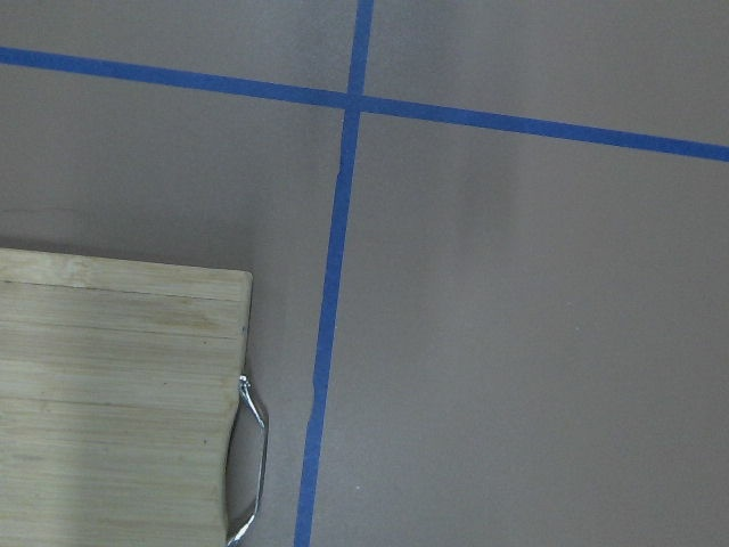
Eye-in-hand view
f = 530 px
**Question:** Compute the depth of the surface at [547, 351] in camera coordinates. Give it in centimeters.
**Answer:** around 36 cm

**Question:** Find the depth of the surface at [259, 103]. Give it in centimeters.
**Answer:** around 34 cm

**Question:** How far into the scene is the surface at [633, 147], counting from the camera? Give it in centimeters.
**Answer:** around 36 cm

